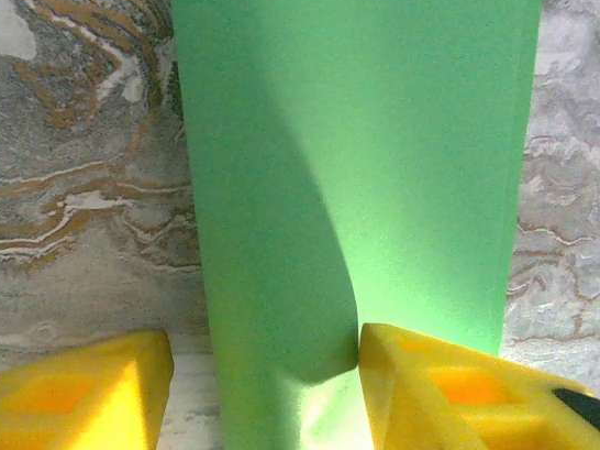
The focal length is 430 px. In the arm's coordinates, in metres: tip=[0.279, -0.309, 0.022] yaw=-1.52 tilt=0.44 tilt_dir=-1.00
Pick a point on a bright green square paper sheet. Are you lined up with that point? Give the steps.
Bright green square paper sheet: at (356, 54)
Where the gripper would land: (259, 349)
Error right in the image ≈ 0.021 m
Error up in the image ≈ 0.061 m
Image right, in the arm's axes = (cos(yaw), sin(yaw)) = (cos(-1.52), sin(-1.52)) = (0.051, -0.999)
Image up, in the arm's axes = (-sin(yaw), cos(yaw)) = (0.999, 0.051)
Move = error right * image right + error up * image up = 0.021 * (0.051, -0.999) + 0.061 * (0.999, 0.051) = (0.062, -0.018) m
New position = tip + move = (0.279, -0.309) + (0.062, -0.018) = (0.341, -0.327) m
Distance to move = sqrt(0.062^2 + (-0.018)^2) = 0.065 m
Lined up (within 0.02 m)? 0.065 >= 0.02, so no
